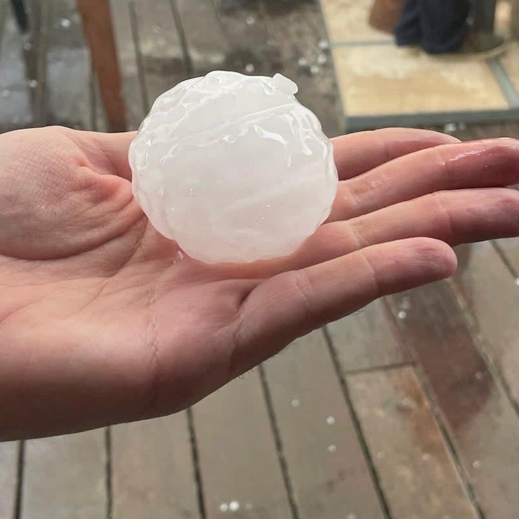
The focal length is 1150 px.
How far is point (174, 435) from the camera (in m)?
1.294
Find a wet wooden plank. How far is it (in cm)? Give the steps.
Pixel: (367, 339)
Edge pixels: (329, 332), (409, 352)
Size in the image = √((409 − 329)² + (352 − 332)²) = 82 px
Physical size ≈ 10.0 cm
Depth = focal length × physical size / size in the image = 1150 × 10.0 / 82 = 140.2 cm
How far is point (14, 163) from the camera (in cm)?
106.1
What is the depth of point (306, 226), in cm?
103.4
